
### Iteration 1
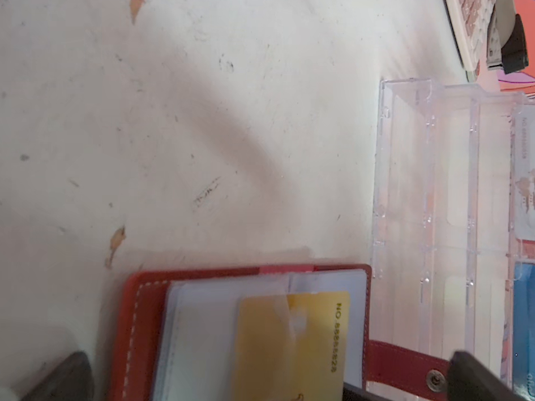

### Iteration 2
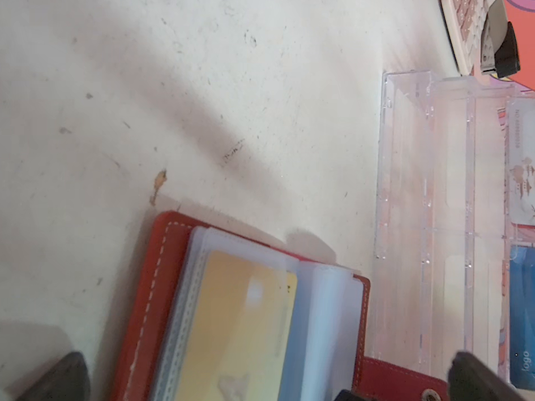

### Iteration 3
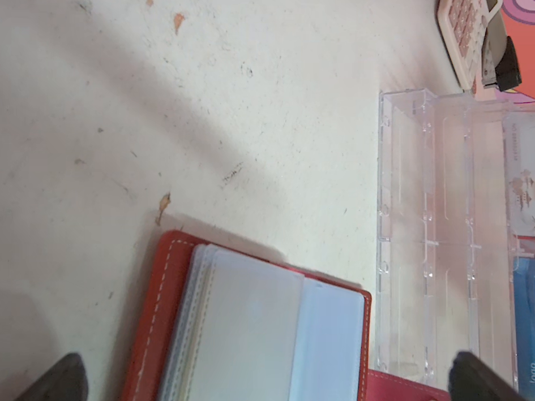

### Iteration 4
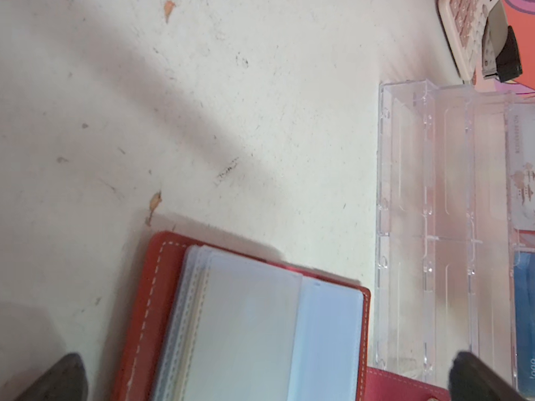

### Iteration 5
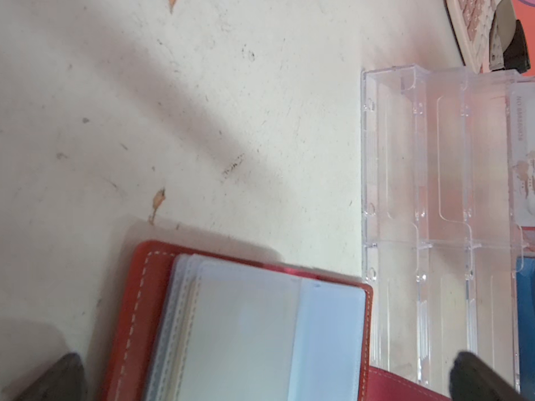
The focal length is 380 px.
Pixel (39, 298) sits 9.5 centimeters from the camera.
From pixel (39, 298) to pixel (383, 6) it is 25.7 centimeters.
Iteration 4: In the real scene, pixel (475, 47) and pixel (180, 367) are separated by 47.9 centimeters, point to point.
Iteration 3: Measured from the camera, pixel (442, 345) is 27.6 centimeters away.
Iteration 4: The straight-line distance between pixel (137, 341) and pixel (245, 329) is 4.0 centimeters.
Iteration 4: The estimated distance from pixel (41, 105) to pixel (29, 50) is 1.3 centimeters.
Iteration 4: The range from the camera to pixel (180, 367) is 12.0 centimeters.
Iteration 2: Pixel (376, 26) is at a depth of 25.0 centimeters.
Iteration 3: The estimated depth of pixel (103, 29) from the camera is 11.3 centimeters.
